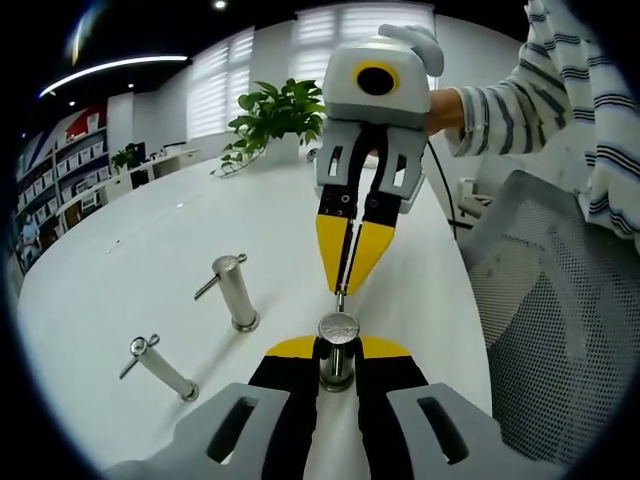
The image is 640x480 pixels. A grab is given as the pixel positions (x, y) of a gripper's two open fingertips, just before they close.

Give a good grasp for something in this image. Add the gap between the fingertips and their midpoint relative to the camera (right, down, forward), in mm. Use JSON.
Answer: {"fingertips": [[190, 328], [266, 273]], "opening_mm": 79, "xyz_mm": [-78, 41, 141]}

